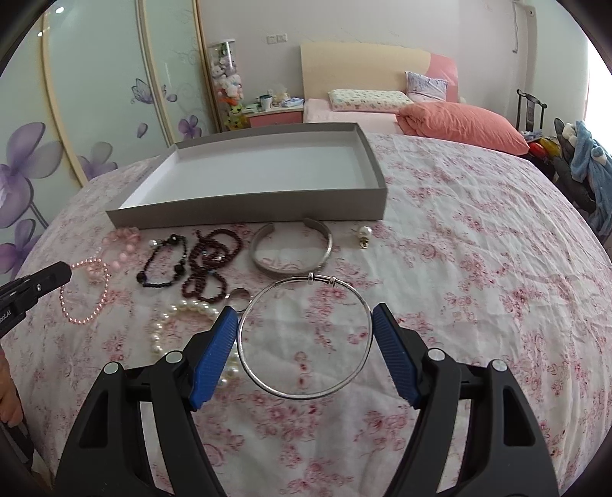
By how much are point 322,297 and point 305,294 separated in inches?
0.48

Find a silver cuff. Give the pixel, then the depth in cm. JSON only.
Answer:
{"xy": [293, 250], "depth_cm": 19.4}

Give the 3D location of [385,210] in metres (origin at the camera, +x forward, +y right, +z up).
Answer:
(0.223, 0.079, 0.037)

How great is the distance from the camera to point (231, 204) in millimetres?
204

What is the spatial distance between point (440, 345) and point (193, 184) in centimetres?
33.2

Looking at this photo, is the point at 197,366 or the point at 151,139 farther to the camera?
the point at 151,139

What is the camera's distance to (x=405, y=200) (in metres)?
0.23

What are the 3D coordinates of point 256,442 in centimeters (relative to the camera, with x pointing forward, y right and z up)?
(9.5, -2.7, -10.7)

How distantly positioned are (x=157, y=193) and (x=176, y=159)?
0.359ft

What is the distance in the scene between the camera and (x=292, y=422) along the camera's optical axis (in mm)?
104

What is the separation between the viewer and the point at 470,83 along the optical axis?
4.983ft

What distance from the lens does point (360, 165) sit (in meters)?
0.28

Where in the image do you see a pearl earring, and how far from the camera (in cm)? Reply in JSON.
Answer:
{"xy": [364, 235], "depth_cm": 19.2}

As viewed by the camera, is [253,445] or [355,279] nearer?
[253,445]

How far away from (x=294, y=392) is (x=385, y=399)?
5.2 cm

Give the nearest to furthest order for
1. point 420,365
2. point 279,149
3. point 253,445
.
1. point 420,365
2. point 253,445
3. point 279,149

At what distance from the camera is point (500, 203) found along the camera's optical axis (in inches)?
8.84

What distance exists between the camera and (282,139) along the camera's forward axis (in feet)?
1.15

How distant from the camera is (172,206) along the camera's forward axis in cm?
20.7

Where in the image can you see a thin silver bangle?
[304, 337]
